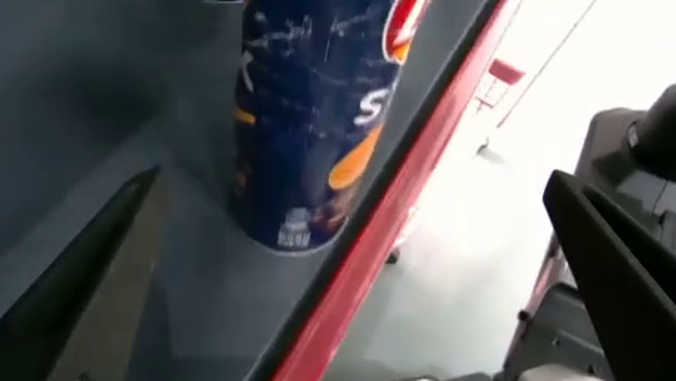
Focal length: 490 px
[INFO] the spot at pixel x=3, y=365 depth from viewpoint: 68 millimeters
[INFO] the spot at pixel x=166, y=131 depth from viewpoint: 281 millimeters
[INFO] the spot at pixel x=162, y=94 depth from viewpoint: 295 millimeters
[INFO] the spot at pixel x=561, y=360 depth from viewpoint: 402 millimeters
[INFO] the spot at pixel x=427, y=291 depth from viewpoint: 1321 millimeters
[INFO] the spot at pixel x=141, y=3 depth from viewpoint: 332 millimeters
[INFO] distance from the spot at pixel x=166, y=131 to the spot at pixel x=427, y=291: 1138 millimeters
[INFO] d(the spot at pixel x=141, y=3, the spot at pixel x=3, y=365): 317 millimeters
